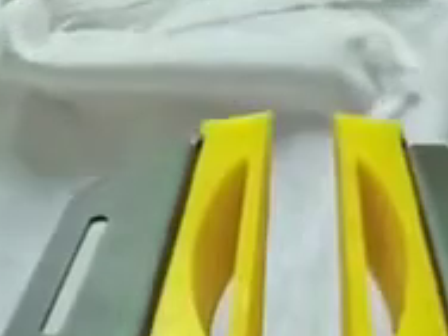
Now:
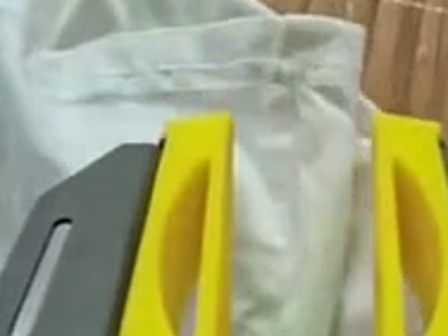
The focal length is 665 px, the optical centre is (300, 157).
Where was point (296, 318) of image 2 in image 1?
[431, 106]
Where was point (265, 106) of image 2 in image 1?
[400, 0]
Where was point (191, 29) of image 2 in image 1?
out of view
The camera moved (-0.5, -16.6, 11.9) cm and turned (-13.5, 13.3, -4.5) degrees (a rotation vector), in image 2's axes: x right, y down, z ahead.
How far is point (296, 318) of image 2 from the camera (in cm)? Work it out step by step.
Match in image 1: (431, 106)
Lens distortion: small
Corrected for the turn = (431, 106) rotated by (13.5, -13.3, 4.5) degrees = (287, -51)
Parallax in y = -51 − 318 = -369 px
Pixels from centre = -51 − 157 = -208 px
Depth = (focal length × move down − pixels from centre × move ahead) / parallax = (665 × (-16.6) − (-208) × 11.9) / (-369) = (-11039 − (-2475.2)) / (-369) = -8563.8 / (-369) = 23.2 cm
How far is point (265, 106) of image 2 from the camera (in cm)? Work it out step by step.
Match in image 1: (400, 0)
Lens distortion: small
Corrected for the turn = (400, 0) rotated by (13.5, -13.3, 4.5) degrees = (266, -173)
Parallax in y = -173 − 106 = -279 px
Pixels from centre = -173 − 157 = -330 px
Depth = (focal length × move down − pixels from centre × move ahead) / parallax = (665 × (-16.6) − (-330) × 11.9) / (-279) = (-11039 − (-3927)) / (-279) = -7112 / (-279) = 25.5 cm
